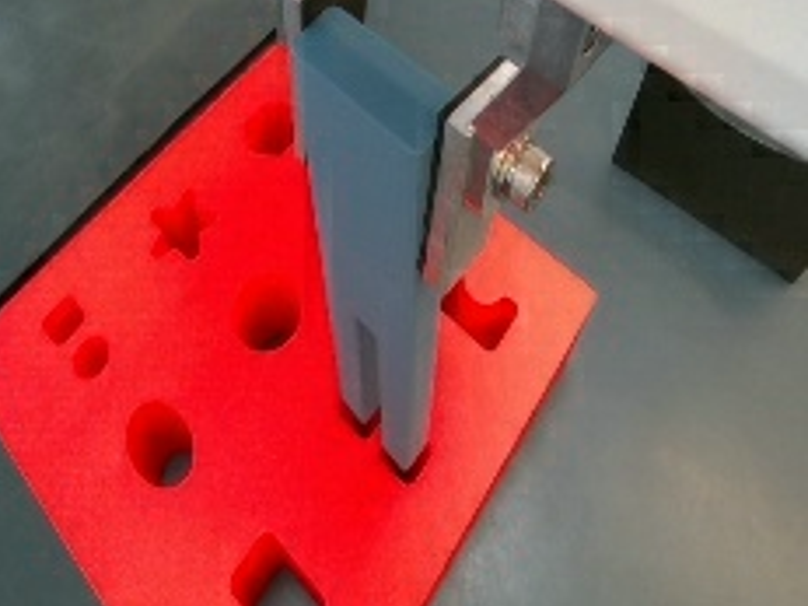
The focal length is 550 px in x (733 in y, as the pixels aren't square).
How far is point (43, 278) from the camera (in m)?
0.290
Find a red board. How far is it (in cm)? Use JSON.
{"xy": [187, 313], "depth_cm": 27.7}
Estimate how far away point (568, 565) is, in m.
0.267
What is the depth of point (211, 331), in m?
0.272
